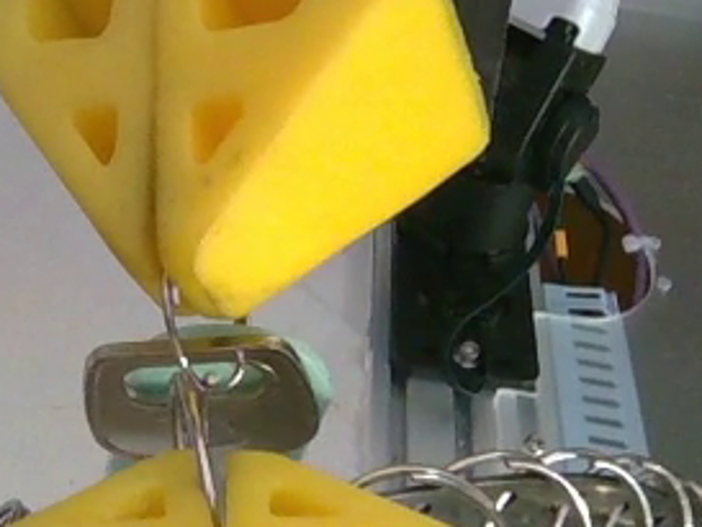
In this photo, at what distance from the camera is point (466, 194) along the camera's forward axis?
0.499m

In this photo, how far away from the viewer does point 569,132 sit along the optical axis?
1.511ft

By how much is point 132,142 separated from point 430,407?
0.411 m

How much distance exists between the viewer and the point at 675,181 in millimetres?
628

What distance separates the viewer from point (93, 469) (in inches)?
17.11

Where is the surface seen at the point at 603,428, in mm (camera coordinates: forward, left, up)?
(500, -114, -74)

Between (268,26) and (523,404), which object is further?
(523,404)

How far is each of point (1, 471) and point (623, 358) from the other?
0.302 metres

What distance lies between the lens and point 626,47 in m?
0.715

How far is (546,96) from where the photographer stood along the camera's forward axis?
445mm

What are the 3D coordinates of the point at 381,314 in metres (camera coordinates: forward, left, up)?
(0.520, -0.014, -0.025)

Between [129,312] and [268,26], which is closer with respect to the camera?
[268,26]

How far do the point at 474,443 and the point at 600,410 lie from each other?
0.067 m

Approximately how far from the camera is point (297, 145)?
0.292 feet

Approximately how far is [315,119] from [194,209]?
1.3 cm

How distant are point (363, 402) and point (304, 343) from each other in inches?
1.60

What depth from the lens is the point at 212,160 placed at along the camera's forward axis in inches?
3.46

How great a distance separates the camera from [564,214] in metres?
0.586

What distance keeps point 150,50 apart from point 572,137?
0.391 metres

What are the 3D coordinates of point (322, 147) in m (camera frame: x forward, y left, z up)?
(0.091, 0.003, 0.010)
